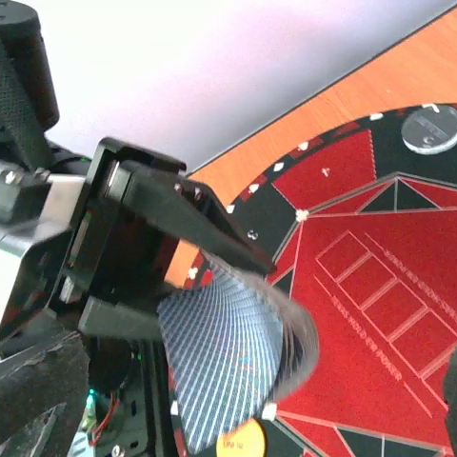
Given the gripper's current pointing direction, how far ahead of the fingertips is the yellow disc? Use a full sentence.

Ignoring sideways offset, the yellow disc is ahead of the fingertips along the gripper's axis by 0.133 metres.

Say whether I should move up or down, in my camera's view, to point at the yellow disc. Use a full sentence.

Aiming the end effector at the yellow disc requires, in the camera image, a move down.

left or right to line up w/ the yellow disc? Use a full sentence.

The lateral correction needed for the yellow disc is to the left.

